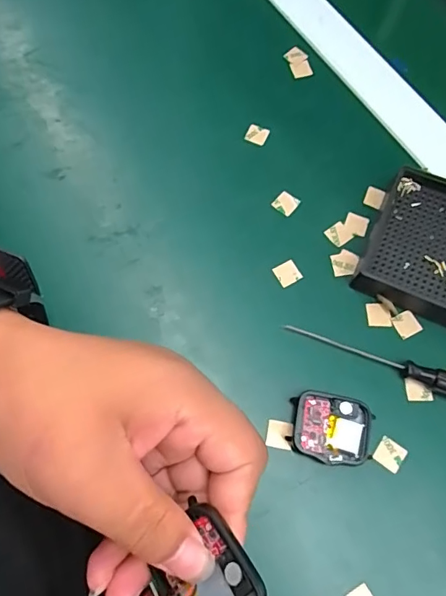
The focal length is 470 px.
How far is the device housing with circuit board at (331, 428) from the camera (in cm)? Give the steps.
Edges: (292, 427), (371, 427)
Physical span ≈ 4.6 cm
Span in the image = 371 - 292 = 79 px
Distance from the camera = focal length · physical span / span in the image = 470 · 4.6 / 79 = 27.4 cm
